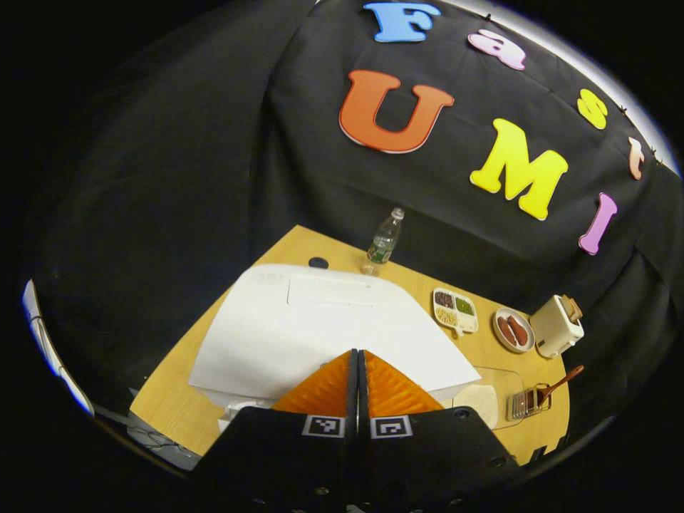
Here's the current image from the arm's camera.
the point at (x=418, y=231) → the point at (x=467, y=324) length (centimetres) ... 34.3
the point at (x=226, y=181) distance from the point at (x=514, y=287) (centimetres) ... 109.9
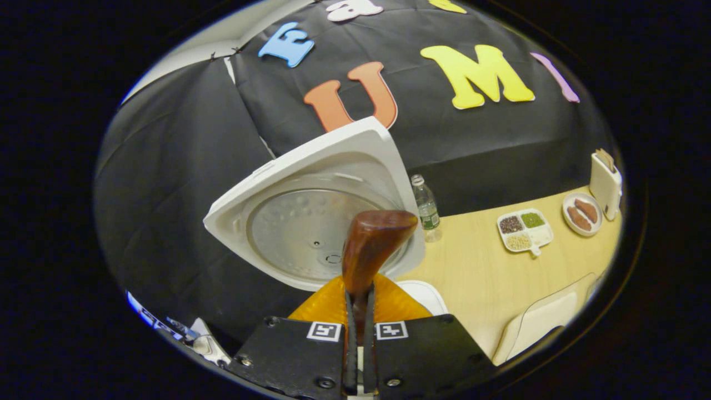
the brown wooden spoon near (x=377, y=233) → the point at (x=480, y=174) length (centimetres) ... 59.0
the point at (x=418, y=84) distance from the point at (x=417, y=273) (centimetres) ... 64.3
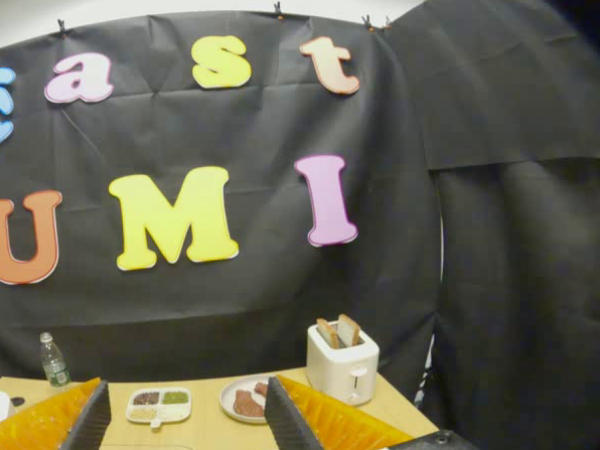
the plate near (x=229, y=406) → the point at (x=314, y=271) length (centimetres) ... 51.8
the point at (x=344, y=308) distance from the point at (x=230, y=257) (centimetres) ... 42.7
